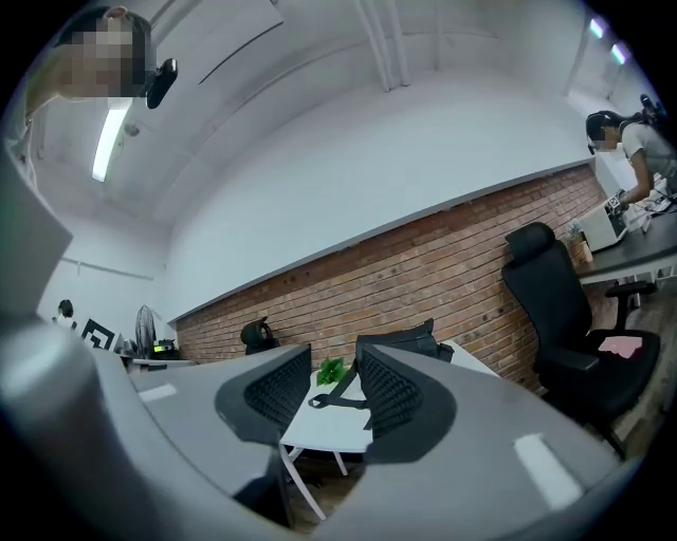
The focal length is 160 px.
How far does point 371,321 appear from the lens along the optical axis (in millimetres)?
899

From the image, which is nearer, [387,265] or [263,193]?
[387,265]

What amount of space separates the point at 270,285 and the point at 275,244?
0.332m

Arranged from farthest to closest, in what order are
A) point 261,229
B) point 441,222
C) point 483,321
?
point 261,229 → point 441,222 → point 483,321

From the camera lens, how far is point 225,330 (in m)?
1.258

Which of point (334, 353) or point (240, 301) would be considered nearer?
point (334, 353)

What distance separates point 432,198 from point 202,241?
216.9 centimetres

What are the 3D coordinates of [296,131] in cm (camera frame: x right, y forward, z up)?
(-40.6, 123.8, 128.4)

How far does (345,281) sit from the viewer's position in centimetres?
100.1

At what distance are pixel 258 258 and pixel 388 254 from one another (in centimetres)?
89.2

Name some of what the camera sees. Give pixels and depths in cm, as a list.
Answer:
- bag (396,343): 49.0 cm

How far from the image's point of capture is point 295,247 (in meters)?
0.991

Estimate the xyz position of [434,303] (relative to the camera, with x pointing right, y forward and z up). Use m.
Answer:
(0.521, 0.798, -0.206)

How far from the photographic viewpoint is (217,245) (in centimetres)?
133.3

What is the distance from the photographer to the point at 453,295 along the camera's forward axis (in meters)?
0.767

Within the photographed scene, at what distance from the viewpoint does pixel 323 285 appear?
1.041 m

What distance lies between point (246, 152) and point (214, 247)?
46.43 inches

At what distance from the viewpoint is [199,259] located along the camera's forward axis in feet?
4.741
